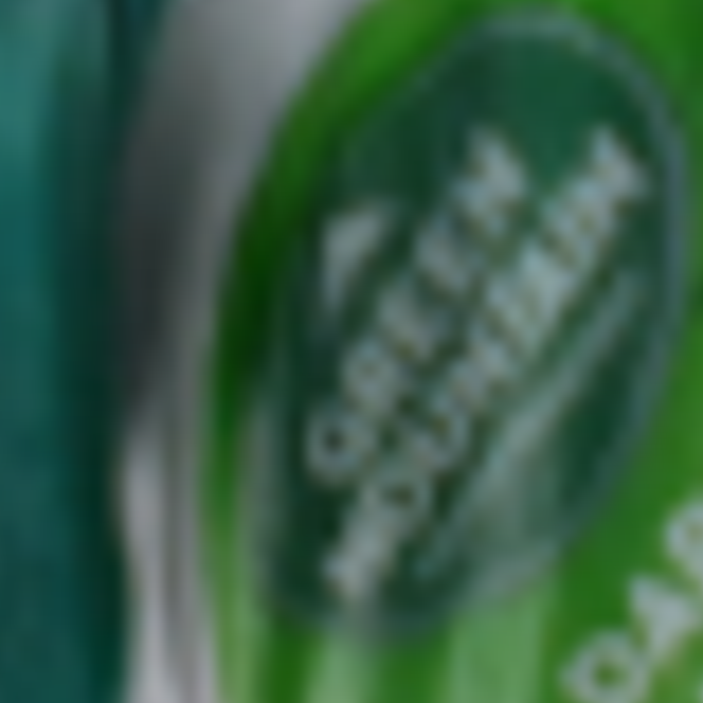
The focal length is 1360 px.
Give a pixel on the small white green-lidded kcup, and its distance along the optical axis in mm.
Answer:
(603, 261), 116 mm

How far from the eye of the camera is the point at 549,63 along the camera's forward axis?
11.6 centimetres

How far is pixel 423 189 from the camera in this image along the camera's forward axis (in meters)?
0.12

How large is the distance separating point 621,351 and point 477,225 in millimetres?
17

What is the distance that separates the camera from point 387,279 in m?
0.12

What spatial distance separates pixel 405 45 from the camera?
0.387ft

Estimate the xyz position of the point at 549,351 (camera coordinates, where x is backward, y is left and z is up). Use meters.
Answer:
(-0.118, -0.017, 0.000)

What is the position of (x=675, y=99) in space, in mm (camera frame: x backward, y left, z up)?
(-113, -28, 22)

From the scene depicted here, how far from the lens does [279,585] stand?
12.7 centimetres

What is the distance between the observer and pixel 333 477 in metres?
0.12

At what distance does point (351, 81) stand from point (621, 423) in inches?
1.51

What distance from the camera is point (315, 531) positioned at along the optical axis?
12.6cm

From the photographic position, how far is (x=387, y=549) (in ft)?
0.41
